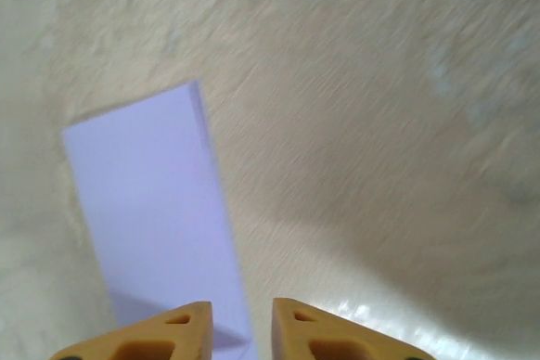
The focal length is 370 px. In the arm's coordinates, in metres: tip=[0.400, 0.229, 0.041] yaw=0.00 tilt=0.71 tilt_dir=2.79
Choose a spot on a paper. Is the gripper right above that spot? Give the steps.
Paper: at (141, 158)
Where the gripper would land: (300, 274)
Error right in the image ≈ -0.077 m
Error up in the image ≈ 0.029 m
Image right, in the arm's axes = (cos(yaw), sin(yaw)) = (cos(0.00), sin(0.00)) = (1.000, 0.000)
Image up, in the arm's axes = (-sin(yaw), cos(yaw)) = (0.000, 1.000)
Move = error right * image right + error up * image up = -0.077 * (1.000, 0.000) + 0.029 * (0.000, 1.000) = (-0.077, 0.029) m
New position = tip + move = (0.400, 0.229) + (-0.077, 0.029) = (0.323, 0.258) m
Length of the move = sqrt((-0.077)^2 + 0.029^2) = 0.082 m
Lined up (within 0.02 m)? 0.082 >= 0.02, so no
